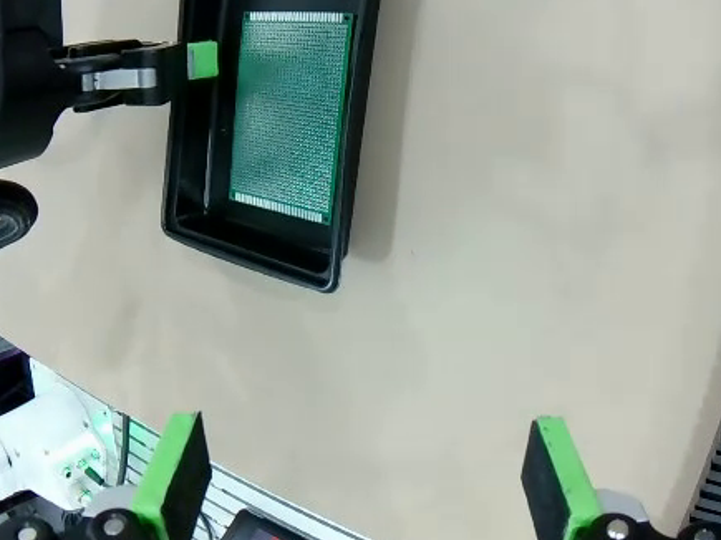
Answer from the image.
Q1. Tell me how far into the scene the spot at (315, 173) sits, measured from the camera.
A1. Roughly 335 mm

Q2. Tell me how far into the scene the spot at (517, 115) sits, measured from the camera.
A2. Roughly 267 mm

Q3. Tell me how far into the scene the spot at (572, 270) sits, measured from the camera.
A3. Roughly 269 mm

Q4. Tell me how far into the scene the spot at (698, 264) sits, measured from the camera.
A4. Roughly 236 mm

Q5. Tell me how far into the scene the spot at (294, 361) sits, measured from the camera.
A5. Roughly 376 mm

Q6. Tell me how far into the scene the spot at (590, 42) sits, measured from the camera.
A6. Roughly 241 mm

